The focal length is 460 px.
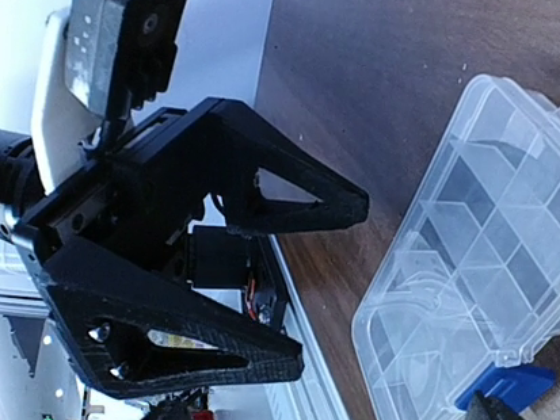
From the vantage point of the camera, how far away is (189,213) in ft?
0.655

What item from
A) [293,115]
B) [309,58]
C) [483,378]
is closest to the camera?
[483,378]

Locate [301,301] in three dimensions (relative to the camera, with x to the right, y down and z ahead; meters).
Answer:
(0.015, 0.067, 0.334)

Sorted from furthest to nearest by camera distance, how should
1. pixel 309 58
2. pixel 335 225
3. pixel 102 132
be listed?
pixel 309 58 > pixel 335 225 > pixel 102 132

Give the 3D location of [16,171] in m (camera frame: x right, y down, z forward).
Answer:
(-0.119, -0.015, 0.184)

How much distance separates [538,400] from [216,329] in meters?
0.097

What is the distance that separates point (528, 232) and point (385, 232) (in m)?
0.100

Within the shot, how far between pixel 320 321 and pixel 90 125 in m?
0.195

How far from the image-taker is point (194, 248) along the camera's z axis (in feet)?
1.379

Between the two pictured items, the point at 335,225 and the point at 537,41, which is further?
the point at 335,225

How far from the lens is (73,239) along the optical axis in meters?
0.133

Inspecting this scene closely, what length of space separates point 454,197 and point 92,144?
135mm

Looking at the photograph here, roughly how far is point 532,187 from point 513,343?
44 millimetres

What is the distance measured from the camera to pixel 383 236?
0.714ft

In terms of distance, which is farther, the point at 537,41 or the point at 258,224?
the point at 258,224

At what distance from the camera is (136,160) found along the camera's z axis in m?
0.165

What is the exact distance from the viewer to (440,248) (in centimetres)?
15.4

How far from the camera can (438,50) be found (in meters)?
0.174

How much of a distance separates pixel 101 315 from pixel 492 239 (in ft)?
0.392

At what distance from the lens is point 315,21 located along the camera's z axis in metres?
0.332

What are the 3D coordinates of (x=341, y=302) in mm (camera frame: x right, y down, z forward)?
(35, 54, 262)

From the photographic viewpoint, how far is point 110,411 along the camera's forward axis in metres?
3.535
